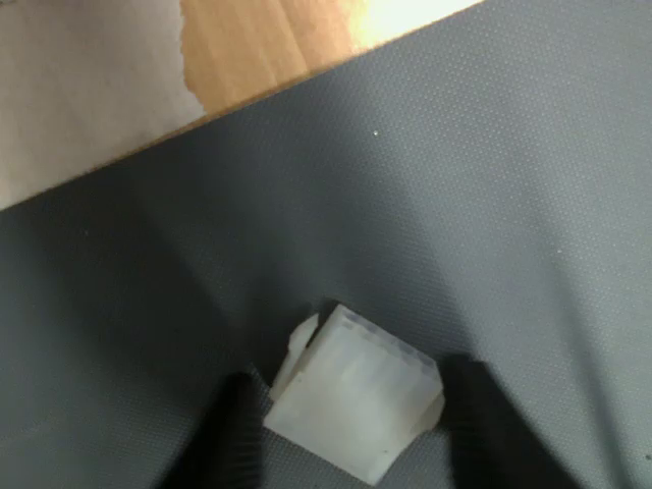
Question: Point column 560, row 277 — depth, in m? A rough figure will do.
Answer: around 0.12 meters

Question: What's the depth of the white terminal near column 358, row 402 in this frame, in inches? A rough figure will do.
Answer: around 4 inches

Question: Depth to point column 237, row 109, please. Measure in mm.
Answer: around 107 millimeters

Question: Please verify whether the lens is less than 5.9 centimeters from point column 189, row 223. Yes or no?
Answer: no

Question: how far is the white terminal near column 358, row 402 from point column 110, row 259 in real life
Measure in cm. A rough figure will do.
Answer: around 5 centimeters

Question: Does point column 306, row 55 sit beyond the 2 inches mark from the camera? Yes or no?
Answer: yes

